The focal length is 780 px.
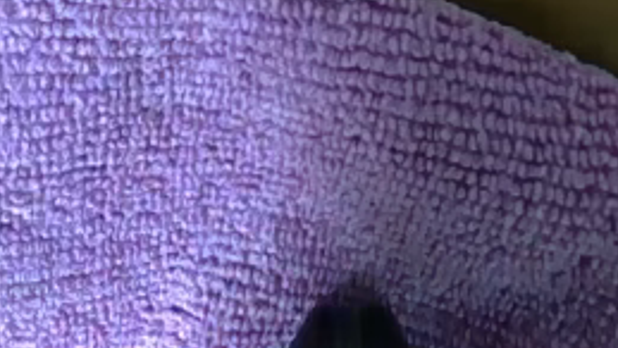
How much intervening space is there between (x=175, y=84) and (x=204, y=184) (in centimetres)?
1.3

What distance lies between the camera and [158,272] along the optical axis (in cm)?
10.0

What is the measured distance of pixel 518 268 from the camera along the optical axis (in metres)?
0.090

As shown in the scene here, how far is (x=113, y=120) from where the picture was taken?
92mm

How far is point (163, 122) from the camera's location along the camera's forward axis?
92 millimetres

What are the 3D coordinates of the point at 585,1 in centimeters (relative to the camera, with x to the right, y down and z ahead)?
(3.1, -1.9, 8.4)

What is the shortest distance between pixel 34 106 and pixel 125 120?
0.035 feet

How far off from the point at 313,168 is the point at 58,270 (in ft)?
0.119

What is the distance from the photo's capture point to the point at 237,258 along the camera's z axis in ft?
0.317

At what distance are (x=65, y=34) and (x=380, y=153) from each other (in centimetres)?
3.8

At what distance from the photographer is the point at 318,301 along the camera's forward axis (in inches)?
3.78

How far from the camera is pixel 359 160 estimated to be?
88mm

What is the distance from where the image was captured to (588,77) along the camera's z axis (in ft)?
0.272

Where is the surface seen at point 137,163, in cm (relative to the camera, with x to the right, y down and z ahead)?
(-2.1, -0.2, 9.5)

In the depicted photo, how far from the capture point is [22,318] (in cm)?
10.4

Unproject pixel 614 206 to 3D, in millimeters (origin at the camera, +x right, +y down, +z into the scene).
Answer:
(34, 4, 86)

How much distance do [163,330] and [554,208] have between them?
51 mm
